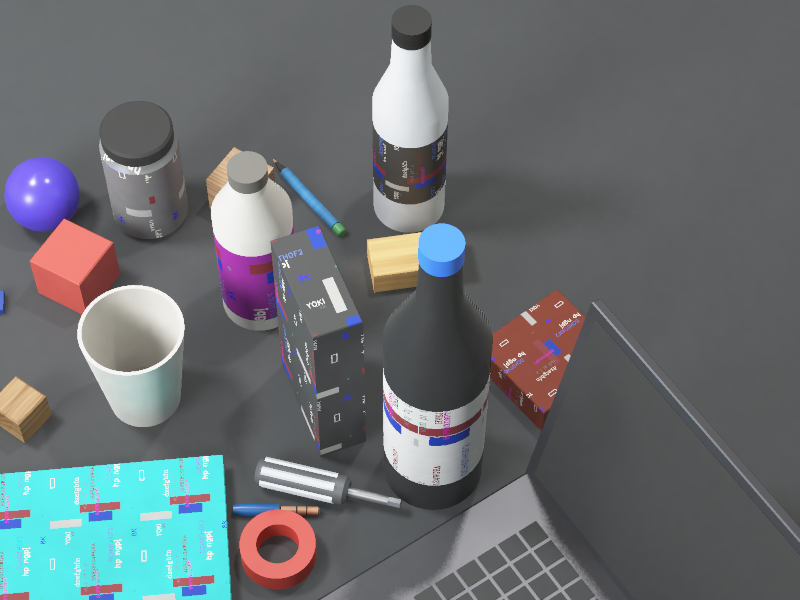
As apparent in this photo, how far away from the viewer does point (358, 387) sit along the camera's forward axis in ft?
4.52

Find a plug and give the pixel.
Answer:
[264, 507]

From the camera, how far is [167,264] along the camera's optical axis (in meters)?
1.54

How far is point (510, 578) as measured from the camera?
4.507ft

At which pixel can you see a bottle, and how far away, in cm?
(436,380), 126.1 cm

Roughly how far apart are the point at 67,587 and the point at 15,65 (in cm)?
52.1

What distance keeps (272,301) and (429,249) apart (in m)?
0.32

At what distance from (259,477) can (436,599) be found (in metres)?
0.17

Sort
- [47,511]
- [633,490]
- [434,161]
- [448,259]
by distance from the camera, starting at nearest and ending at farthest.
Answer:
[448,259], [633,490], [47,511], [434,161]

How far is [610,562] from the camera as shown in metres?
1.37

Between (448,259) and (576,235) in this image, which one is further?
(576,235)

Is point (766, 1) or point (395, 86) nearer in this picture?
point (395, 86)

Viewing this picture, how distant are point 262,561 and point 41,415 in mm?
217

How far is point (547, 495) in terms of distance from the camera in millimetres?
1409

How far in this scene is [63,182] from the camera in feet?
4.99

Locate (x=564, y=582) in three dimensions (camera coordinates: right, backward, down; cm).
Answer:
(12.1, -137.2, 20.8)

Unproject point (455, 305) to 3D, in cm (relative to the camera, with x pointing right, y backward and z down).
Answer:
(3.7, -122.7, 0.4)

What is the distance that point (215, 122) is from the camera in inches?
63.91

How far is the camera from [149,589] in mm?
1365
